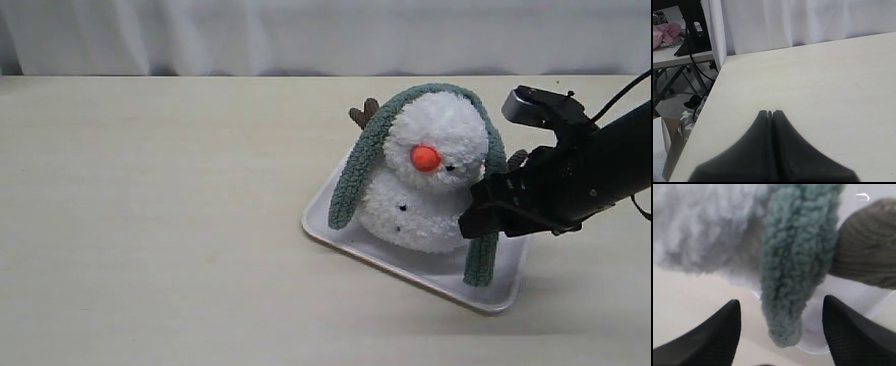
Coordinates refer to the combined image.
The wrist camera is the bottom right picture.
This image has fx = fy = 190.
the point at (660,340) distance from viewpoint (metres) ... 0.279
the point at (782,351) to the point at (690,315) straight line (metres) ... 0.136
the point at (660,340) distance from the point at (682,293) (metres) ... 0.081
